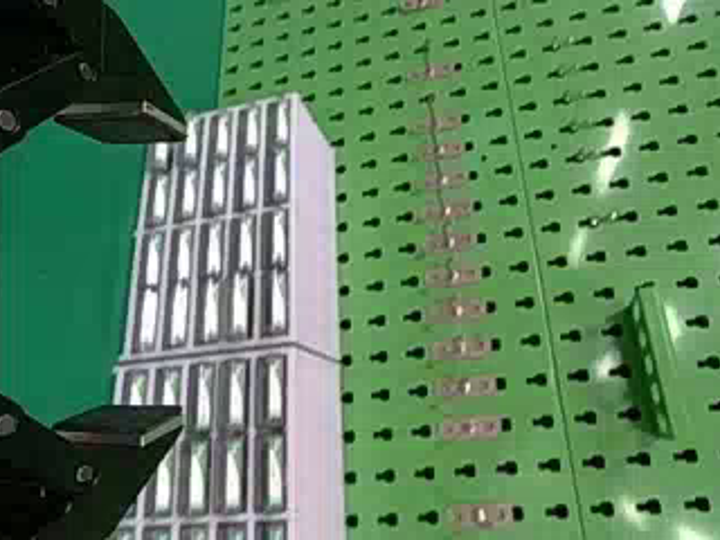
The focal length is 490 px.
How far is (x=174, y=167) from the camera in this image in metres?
0.652

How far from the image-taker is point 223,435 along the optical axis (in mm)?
507

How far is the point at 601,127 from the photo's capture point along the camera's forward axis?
659mm

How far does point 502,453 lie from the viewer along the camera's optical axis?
567mm

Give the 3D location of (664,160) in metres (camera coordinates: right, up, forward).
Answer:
(0.409, 0.147, 0.618)

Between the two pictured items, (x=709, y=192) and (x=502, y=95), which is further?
(x=502, y=95)

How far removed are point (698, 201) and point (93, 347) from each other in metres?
0.749

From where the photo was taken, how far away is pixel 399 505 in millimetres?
583

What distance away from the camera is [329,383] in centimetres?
60.8

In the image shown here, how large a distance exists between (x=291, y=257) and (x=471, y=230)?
10.20 inches

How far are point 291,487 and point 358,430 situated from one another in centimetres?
16.3

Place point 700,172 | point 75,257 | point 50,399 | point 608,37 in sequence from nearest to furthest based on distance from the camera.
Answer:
point 50,399 → point 75,257 → point 700,172 → point 608,37

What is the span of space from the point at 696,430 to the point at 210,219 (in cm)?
62.1

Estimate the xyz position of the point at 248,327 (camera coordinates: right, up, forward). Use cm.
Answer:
(-12.0, -6.3, 54.2)

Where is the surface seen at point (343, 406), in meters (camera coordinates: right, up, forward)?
(-0.021, -0.179, 0.641)

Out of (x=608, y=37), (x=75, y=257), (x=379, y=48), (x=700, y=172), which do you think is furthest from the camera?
(x=379, y=48)

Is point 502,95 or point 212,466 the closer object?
point 212,466

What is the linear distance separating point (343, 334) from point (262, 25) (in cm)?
62.3

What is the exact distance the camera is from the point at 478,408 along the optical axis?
1.941 ft

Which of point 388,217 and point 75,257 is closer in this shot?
point 75,257

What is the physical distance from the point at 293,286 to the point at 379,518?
30.2 cm

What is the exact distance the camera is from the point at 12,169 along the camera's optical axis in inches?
19.55

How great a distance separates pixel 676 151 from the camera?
0.618 meters
